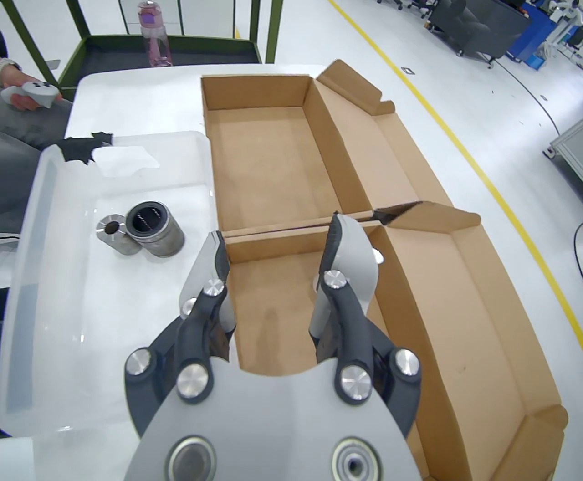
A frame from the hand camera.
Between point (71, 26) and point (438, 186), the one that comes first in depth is point (438, 186).
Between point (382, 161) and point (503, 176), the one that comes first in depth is point (382, 161).
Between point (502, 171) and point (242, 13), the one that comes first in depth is point (502, 171).
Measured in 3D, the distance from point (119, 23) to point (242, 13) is 1.11 meters.
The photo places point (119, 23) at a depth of 1.67 meters.
